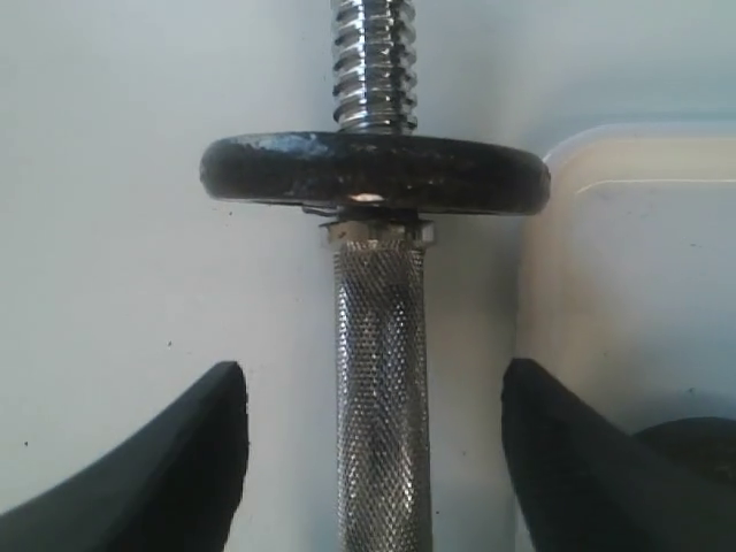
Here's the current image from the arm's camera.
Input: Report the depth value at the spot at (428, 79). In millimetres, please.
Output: 204 millimetres.
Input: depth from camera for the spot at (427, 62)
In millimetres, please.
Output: 205 millimetres.
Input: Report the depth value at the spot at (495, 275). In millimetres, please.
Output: 195 millimetres.
